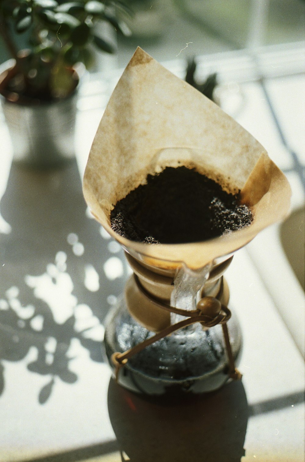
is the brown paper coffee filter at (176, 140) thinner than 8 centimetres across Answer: no
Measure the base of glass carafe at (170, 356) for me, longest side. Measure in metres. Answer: 0.11 metres
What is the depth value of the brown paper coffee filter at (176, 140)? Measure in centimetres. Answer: 59 centimetres
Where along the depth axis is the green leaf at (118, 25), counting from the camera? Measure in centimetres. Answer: 80 centimetres
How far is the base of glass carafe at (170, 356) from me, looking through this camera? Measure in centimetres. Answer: 58 centimetres
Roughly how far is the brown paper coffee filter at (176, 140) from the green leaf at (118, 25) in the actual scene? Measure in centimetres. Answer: 27 centimetres
